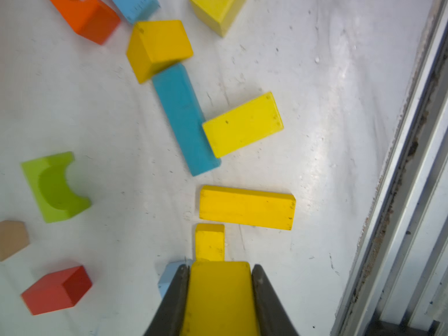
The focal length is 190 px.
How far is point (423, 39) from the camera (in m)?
0.15
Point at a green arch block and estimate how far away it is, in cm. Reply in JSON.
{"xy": [55, 187], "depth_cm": 19.5}
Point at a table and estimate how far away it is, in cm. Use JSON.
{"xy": [330, 89], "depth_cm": 16.7}
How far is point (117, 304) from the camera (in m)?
0.24
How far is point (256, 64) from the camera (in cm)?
16.8
